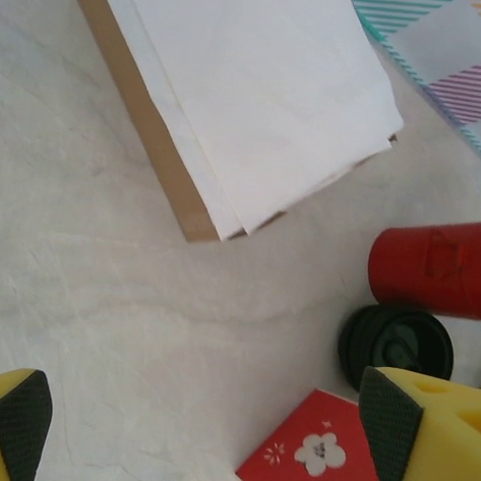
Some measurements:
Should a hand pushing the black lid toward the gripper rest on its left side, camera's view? no
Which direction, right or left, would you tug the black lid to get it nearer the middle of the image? left
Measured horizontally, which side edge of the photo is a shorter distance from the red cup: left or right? right
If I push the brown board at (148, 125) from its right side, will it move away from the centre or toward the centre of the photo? away from the centre
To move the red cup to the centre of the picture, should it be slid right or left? left
